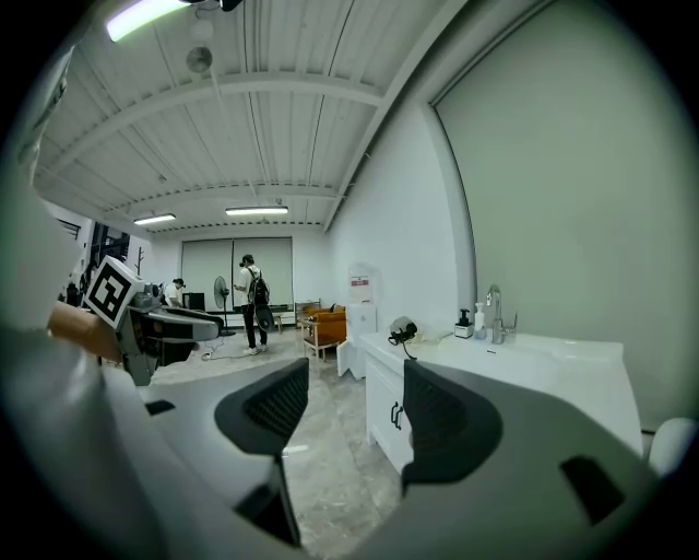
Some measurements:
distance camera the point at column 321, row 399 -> approx. 4.6 feet
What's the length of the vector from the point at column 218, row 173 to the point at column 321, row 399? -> approx. 11.7 feet
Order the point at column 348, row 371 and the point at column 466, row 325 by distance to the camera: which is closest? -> the point at column 466, row 325
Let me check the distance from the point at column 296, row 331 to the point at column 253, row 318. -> approx. 5.7 feet
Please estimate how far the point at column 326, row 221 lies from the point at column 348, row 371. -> approx. 12.7 feet
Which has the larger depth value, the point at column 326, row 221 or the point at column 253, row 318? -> the point at column 326, row 221
